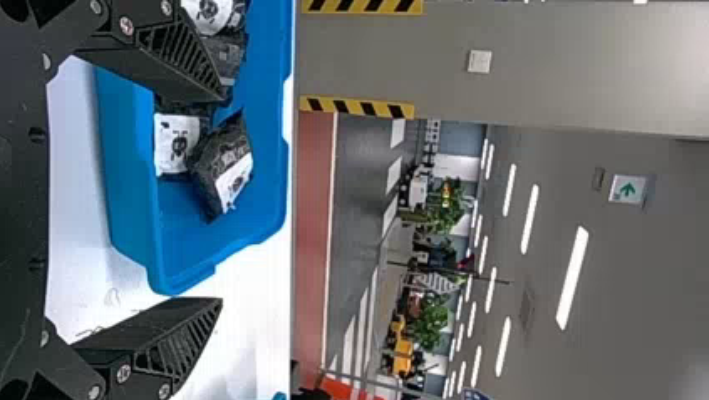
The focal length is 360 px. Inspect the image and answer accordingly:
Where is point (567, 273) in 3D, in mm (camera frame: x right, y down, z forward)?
(2567, 892, 4356)

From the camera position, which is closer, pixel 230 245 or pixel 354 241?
pixel 230 245

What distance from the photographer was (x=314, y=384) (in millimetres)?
3832

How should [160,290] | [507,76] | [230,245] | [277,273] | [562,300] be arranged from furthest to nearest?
[562,300], [507,76], [277,273], [230,245], [160,290]

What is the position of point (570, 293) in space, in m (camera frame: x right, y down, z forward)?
(2.541, 1.106, 4.243)

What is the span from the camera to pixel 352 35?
7.582 feet

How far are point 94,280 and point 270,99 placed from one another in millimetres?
275

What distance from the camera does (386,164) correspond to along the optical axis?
679.0cm

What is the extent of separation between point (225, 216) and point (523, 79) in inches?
84.76

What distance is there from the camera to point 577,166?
454.9cm

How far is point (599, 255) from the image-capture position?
11.990 feet

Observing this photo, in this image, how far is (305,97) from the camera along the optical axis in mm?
2480

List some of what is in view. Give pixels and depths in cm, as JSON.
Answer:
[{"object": "packet", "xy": [223, 171], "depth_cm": 38.3}]

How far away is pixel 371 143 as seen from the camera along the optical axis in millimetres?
5195

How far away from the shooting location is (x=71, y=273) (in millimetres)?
294

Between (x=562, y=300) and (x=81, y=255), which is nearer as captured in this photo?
(x=81, y=255)

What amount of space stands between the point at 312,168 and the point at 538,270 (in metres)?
4.303

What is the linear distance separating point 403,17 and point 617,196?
89.70 inches
